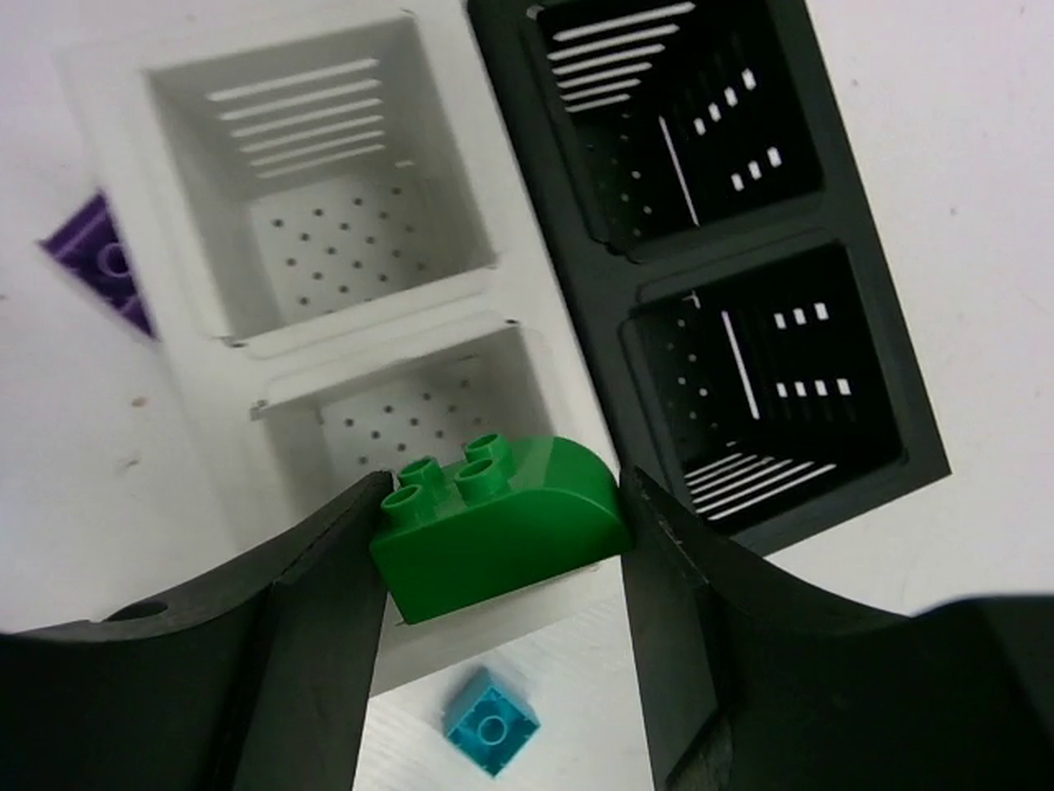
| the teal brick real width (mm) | 38 |
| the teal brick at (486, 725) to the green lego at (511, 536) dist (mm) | 213 |
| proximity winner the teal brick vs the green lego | green lego |
